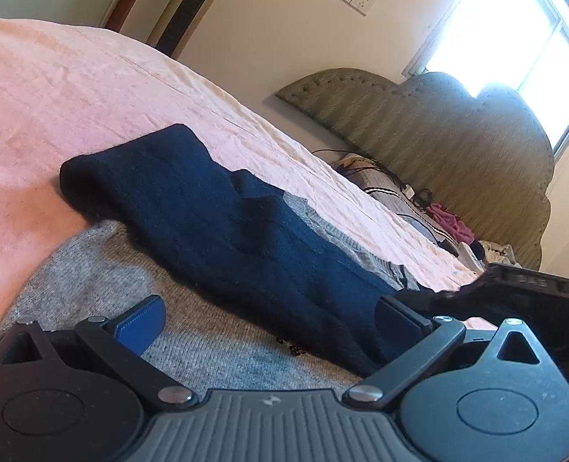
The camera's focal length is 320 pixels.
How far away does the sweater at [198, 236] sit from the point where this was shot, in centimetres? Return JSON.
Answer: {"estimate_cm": 18}
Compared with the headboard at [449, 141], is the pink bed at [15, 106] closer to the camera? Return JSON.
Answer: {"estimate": true}
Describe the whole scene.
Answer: A black gripper with blue parts is held over a bed covered in a pale pink sheet, with grey and navy fabric spread out in front of it. Farther back, a striped item, a dark red item and some cables lie near a curved brownish-grey headboard. Bright light comes through a window at the upper right.
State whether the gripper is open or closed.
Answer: It is open.
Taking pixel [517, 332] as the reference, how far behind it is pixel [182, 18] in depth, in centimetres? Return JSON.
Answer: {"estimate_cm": 76}
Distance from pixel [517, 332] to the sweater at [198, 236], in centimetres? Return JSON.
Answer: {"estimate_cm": 16}
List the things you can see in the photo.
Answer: A bed with a pink sheet, grey and navy fabric, a headboard, a striped item, a dark red item, some cables, a bright window and a black gripper with blue parts.
